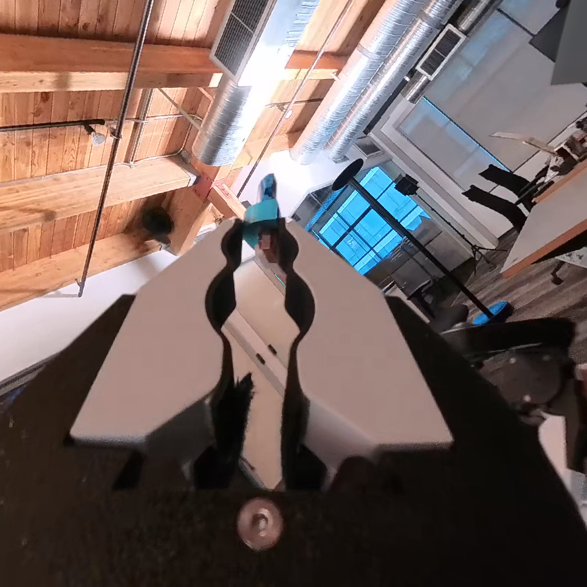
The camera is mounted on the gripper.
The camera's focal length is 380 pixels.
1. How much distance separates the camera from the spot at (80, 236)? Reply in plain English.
Roughly 404 centimeters.
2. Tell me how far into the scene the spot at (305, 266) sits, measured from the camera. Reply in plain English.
Estimated at 11 centimeters.
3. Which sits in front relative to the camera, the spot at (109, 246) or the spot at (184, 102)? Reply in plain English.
Pretty sure it's the spot at (184, 102).
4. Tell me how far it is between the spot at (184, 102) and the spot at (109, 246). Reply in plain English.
About 198 centimeters, straight-line.
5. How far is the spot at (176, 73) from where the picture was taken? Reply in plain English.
266 centimeters, roughly.
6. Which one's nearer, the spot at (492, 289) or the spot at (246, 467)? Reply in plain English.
Pretty sure it's the spot at (246, 467).
